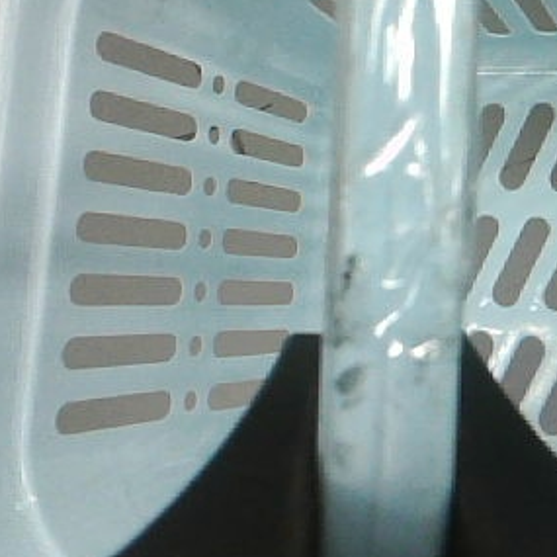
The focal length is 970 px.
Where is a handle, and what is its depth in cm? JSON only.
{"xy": [403, 81], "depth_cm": 9.2}
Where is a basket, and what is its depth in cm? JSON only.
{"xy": [143, 217], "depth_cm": 29.6}
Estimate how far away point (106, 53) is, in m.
0.273
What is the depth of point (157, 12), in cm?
27.9
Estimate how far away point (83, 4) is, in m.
0.257
